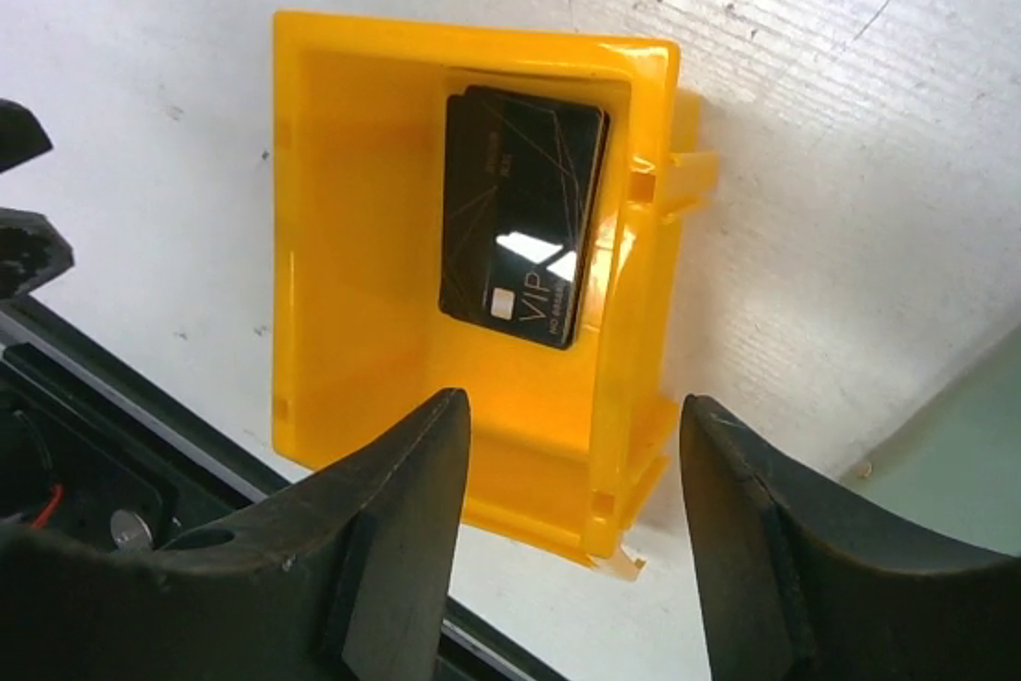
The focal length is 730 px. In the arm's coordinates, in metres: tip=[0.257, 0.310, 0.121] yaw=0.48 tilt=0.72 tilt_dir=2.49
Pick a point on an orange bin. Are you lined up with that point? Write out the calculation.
Orange bin: pixel (573, 427)
Going straight down, the gripper lands at: (636, 349)
Offset right in the image ~ -0.046 m
Offset up in the image ~ -0.055 m
Image right, in the arm's axes = (cos(yaw), sin(yaw)) = (cos(0.48), sin(0.48)) = (0.887, 0.462)
Image up, in the arm's axes = (-sin(yaw), cos(yaw)) = (-0.462, 0.887)
Move = offset right * image right + offset up * image up = -0.046 * (0.887, 0.462) + (-0.055) * (-0.462, 0.887) = (-0.015, -0.070) m
New position = tip + move = (0.257, 0.310) + (-0.015, -0.070) = (0.242, 0.240) m
Length of the move = sqrt((-0.015)**2 + (-0.070)**2) = 0.072 m
Lined up (within 0.02 m)? 0.072 >= 0.02, so no
